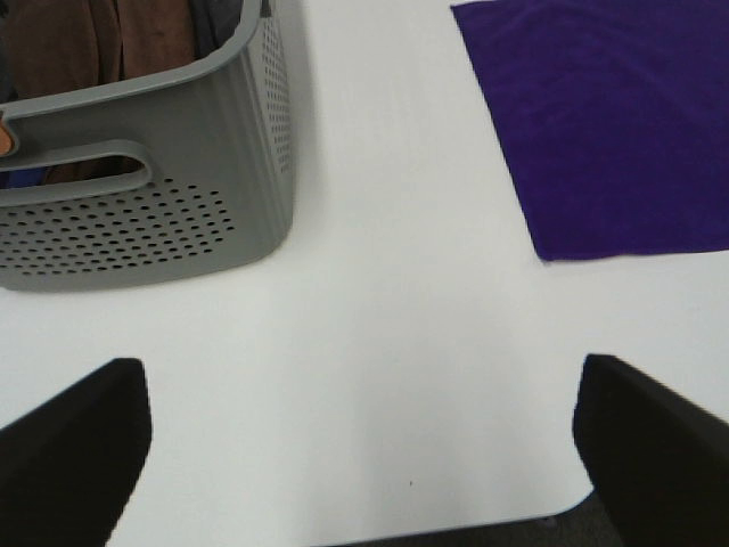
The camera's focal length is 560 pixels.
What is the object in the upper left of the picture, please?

It is a grey plastic basket with small holes in its sides and some fabric items inside.

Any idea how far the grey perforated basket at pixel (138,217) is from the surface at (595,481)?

0.30m

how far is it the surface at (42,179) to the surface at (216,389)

0.17m

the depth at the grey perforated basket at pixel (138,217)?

0.34m

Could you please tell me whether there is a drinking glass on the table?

No, there is no drinking glass on the table.

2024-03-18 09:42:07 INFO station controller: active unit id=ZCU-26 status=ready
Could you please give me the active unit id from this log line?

ZCU-26

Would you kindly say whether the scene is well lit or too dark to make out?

The scene is well lit, and the main objects are easy to make out.

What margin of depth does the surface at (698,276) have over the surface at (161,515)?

0.06m

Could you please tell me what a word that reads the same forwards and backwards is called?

A word that reads the same forwards and backwards is called a palindrome.

